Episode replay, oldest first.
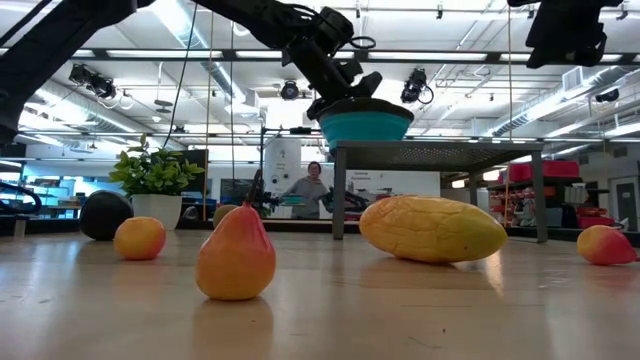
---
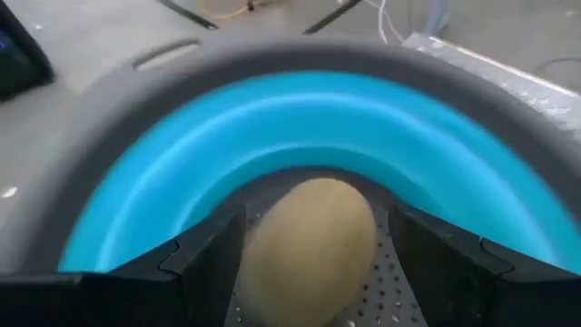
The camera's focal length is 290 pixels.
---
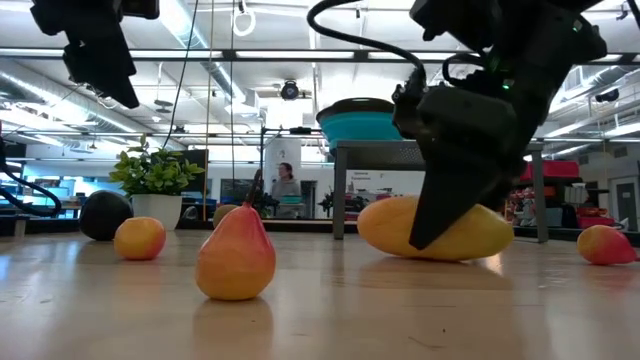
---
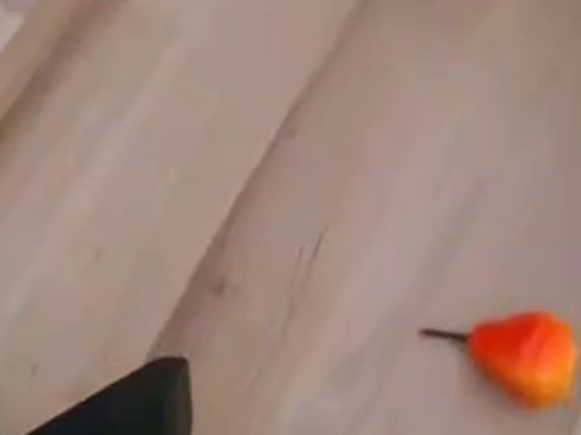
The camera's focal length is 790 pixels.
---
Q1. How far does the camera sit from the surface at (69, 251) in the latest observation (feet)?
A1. Approximately 0.8 ft

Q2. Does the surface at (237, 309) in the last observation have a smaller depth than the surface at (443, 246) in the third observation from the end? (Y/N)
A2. N

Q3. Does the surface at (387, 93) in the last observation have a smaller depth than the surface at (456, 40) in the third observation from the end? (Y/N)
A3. Y

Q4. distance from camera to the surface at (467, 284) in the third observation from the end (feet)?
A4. Approximately 0.2 ft

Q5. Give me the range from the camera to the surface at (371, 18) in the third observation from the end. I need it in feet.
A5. Approximately 6.9 ft

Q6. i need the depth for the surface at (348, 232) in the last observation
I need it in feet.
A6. Approximately 0.9 ft

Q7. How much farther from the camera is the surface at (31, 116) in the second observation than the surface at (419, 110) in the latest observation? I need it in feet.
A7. 4.1 ft

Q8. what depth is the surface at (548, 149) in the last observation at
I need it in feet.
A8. Approximately 1.0 ft

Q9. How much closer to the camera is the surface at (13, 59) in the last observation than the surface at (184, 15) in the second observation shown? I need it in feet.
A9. 6.1 ft

